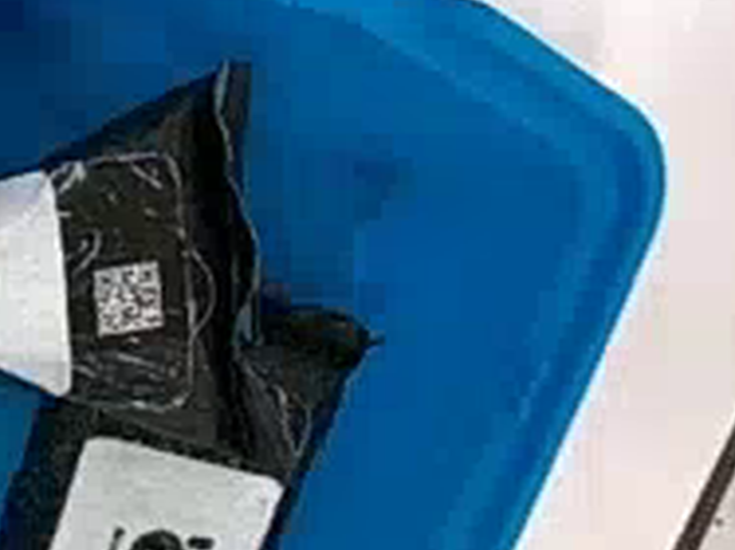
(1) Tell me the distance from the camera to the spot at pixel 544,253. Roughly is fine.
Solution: Around 22 centimeters.
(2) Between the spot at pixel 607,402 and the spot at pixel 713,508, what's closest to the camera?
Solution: The spot at pixel 607,402.
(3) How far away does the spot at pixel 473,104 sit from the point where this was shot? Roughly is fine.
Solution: Around 20 centimeters.
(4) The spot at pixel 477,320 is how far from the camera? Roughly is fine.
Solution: Around 23 centimeters.
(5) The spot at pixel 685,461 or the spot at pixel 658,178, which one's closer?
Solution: The spot at pixel 658,178.
